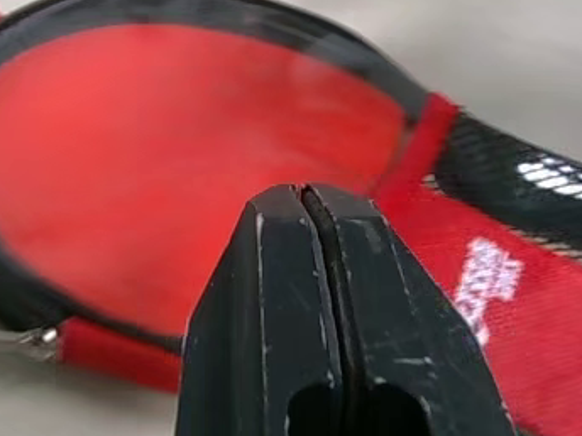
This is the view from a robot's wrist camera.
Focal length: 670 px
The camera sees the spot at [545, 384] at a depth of 6.7 in.
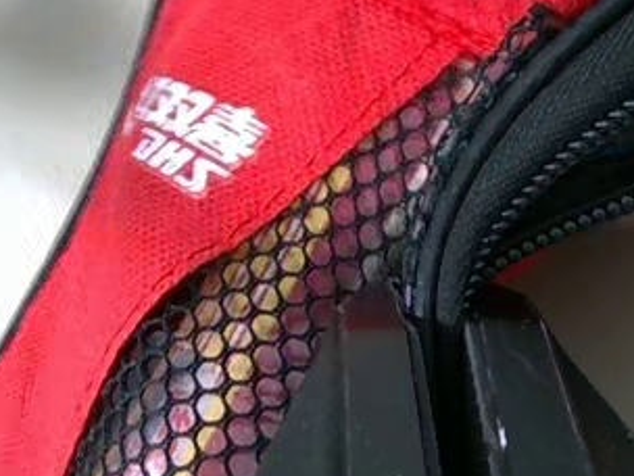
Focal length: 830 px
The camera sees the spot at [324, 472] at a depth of 2.6 in.
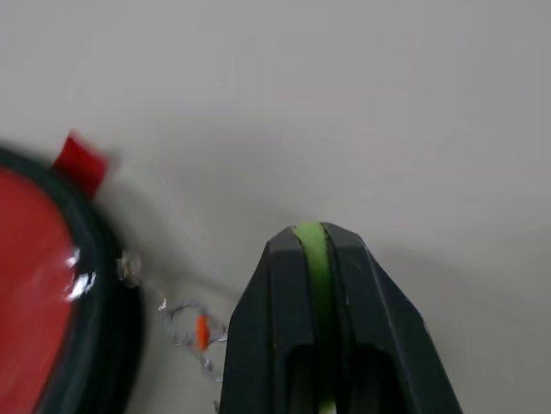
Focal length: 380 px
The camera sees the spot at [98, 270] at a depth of 5.5 in.
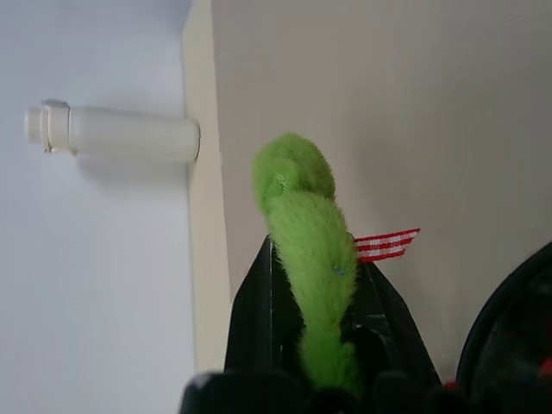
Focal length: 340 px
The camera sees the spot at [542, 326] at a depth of 3.9 in.
